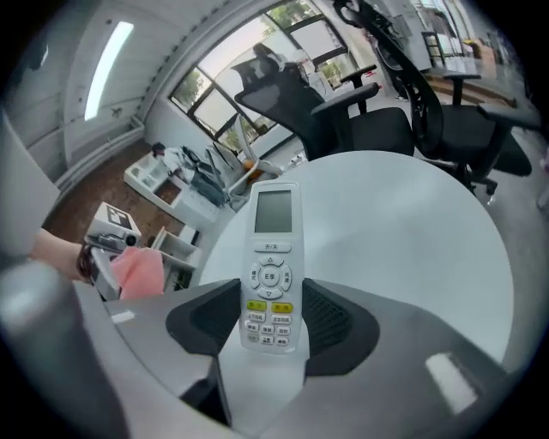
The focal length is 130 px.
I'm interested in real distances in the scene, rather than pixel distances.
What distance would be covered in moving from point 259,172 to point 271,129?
1.787 metres

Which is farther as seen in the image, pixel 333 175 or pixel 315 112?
pixel 315 112

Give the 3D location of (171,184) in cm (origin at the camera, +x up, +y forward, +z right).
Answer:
(66.8, 223.8, -211.0)

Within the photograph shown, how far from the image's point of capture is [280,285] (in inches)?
3.49

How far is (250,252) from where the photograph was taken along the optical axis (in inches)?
3.87

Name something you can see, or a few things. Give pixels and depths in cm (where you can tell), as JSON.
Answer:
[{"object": "white desk", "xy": [404, 231]}, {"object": "remote", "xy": [272, 258], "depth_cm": 9.4}]

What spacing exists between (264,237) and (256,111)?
2.283 ft

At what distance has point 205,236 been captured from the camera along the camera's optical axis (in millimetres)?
2141

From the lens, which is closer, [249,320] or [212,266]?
[249,320]

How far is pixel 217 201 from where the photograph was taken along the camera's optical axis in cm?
239.7

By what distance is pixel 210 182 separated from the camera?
227.0 cm

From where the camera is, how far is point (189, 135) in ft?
6.913

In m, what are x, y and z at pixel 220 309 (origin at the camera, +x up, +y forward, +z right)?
(-0.057, 0.067, -0.033)

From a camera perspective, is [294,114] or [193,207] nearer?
[294,114]

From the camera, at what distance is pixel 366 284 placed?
0.101m

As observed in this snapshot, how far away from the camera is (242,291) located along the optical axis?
90mm

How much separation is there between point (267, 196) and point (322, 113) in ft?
1.356

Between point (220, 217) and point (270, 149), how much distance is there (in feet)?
5.199
